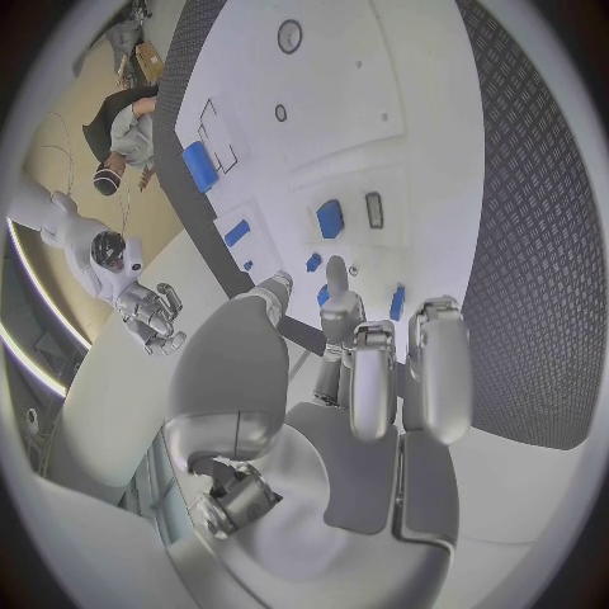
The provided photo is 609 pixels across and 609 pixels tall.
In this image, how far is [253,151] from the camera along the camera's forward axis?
0.488 feet

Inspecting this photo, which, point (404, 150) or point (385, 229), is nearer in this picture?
point (404, 150)

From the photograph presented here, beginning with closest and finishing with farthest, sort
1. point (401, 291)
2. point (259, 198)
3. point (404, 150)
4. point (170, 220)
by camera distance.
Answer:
1. point (404, 150)
2. point (401, 291)
3. point (259, 198)
4. point (170, 220)

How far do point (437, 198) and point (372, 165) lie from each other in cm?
4.8

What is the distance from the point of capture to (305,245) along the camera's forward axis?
19.5cm

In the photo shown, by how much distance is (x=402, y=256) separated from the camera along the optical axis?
0.425 ft

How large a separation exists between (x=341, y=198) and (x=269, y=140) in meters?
0.083

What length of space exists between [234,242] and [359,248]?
16.3 centimetres

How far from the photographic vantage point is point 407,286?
14.3 centimetres

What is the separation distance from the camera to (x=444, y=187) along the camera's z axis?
7.8 cm

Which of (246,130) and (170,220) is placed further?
(170,220)

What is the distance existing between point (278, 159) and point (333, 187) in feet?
0.197

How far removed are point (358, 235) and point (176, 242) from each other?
1541mm

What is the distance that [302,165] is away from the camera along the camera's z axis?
12.8cm

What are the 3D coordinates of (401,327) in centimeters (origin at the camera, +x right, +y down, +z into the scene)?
(11.2, 2.2, 18.1)

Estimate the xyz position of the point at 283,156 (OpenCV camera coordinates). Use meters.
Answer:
(-0.021, -0.107, 0.130)

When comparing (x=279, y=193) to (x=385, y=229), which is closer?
(x=385, y=229)

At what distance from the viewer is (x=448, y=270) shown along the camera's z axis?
10.7 cm

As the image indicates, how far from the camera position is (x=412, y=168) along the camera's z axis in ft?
0.275

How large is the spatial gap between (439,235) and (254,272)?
0.296 meters

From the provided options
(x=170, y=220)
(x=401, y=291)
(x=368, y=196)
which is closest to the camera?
(x=368, y=196)

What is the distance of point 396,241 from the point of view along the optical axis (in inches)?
4.74

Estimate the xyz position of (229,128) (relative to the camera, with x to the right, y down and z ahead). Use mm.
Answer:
(-80, -145, 129)
